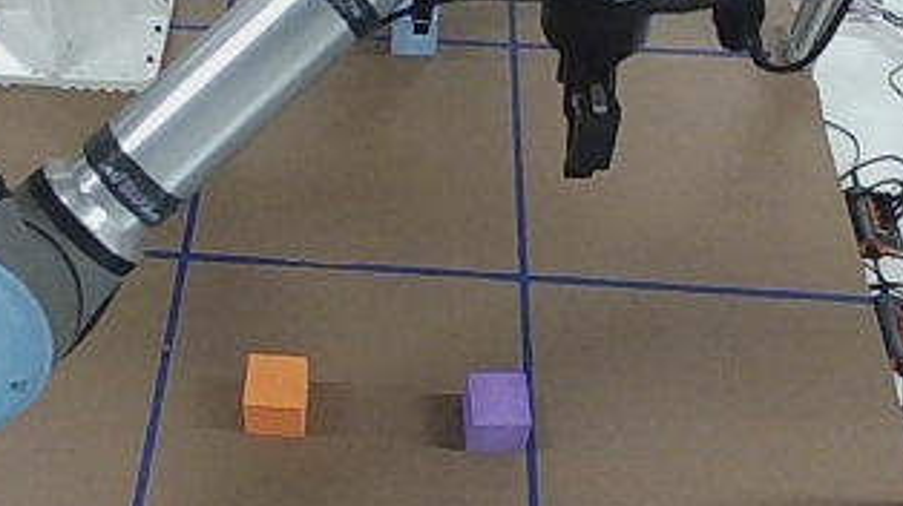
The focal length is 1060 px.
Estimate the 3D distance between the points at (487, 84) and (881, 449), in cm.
64.9
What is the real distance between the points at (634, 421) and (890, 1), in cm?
95.2
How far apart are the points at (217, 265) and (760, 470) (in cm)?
63.0
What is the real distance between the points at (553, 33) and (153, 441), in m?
0.62
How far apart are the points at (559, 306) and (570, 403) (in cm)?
13.0
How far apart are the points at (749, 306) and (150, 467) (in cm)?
69.3
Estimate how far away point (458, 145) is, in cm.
135.0
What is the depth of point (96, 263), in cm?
71.3
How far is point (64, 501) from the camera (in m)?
1.07
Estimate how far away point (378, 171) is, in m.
1.32
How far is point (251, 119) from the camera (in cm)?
71.5
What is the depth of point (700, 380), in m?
1.16
